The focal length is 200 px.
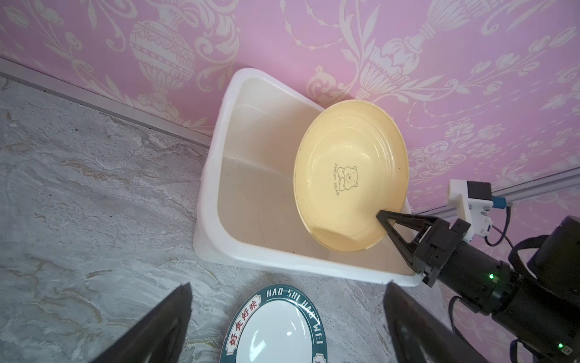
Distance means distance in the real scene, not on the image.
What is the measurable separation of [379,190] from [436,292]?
52.2 cm

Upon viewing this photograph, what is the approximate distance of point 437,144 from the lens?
1.420 ft

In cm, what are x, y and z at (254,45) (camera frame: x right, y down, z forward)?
(-4.4, -16.6, 27.2)

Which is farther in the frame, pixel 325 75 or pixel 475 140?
pixel 475 140

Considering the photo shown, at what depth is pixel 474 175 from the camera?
533 mm

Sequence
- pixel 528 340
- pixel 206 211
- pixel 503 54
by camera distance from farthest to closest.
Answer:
pixel 503 54, pixel 528 340, pixel 206 211

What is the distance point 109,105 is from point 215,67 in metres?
0.188

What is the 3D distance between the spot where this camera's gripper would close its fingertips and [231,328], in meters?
0.249

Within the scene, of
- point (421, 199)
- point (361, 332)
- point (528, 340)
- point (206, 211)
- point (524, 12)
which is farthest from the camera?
point (421, 199)

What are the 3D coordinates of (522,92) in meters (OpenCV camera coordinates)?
(0.374, -0.128, 0.324)

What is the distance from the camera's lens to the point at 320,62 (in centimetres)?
29.0

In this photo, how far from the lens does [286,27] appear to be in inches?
10.02

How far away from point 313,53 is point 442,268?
0.304m

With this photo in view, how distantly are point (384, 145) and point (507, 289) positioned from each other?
0.675 feet

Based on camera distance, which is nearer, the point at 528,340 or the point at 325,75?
the point at 528,340

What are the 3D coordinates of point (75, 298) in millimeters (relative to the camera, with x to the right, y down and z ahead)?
(-237, 126, 227)

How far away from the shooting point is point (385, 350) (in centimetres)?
42.6

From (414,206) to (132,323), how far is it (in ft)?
2.590

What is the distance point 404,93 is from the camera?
1.083 ft

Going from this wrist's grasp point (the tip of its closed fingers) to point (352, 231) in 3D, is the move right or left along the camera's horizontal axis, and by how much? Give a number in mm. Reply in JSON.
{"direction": "right", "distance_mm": 99}

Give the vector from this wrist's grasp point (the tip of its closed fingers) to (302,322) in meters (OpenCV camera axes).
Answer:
(0.025, 0.184, 0.258)

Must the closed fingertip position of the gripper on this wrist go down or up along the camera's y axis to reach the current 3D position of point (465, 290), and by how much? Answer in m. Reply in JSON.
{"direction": "down", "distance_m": 0.068}

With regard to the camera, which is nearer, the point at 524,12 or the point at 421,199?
the point at 524,12

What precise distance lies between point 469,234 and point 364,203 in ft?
0.422

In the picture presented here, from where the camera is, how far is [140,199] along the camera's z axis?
0.298 meters

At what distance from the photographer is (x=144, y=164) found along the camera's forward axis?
1.048ft

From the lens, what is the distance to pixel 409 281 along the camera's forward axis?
0.271 metres
